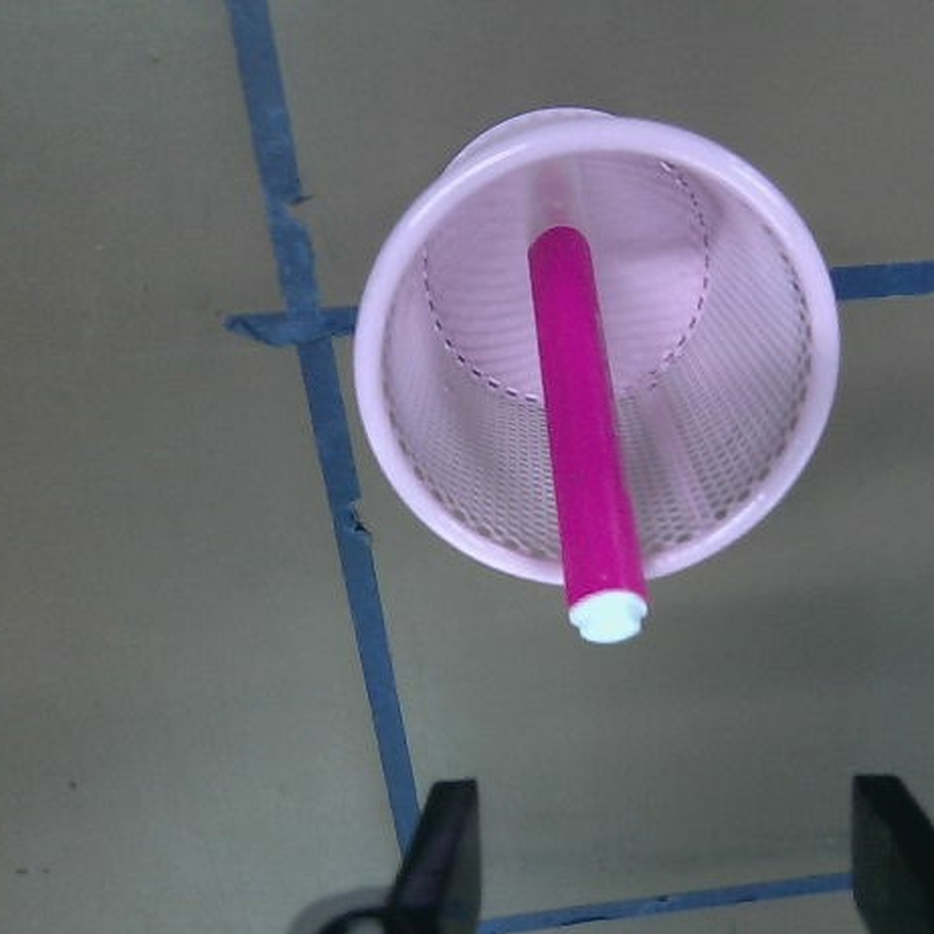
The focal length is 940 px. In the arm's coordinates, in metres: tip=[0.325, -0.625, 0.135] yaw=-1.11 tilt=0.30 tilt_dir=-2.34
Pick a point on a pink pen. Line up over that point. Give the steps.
Pink pen: at (605, 587)
Spot straight below the gripper: (583, 493)
Error right in the image ≈ -0.005 m (measured parallel to the ground, though from here the point appears right of the landing spot)
Error up in the image ≈ 0.030 m (measured parallel to the ground, though from here the point appears below the landing spot)
Image right, in the arm's axes = (cos(yaw), sin(yaw)) = (cos(-1.11), sin(-1.11)) = (0.445, -0.896)
Image up, in the arm's axes = (-sin(yaw), cos(yaw)) = (0.896, 0.445)
Move = error right × image right + error up × image up = -0.005 × (0.445, -0.896) + 0.030 × (0.896, 0.445) = (0.025, 0.018) m
New position = tip + move = (0.325, -0.625) + (0.025, 0.018) = (0.350, -0.607) m
Length of the move = √(0.025² + 0.018²) = 0.031 m
Already lined up (within 0.02 m)? 0.031 ≥ 0.02, so no
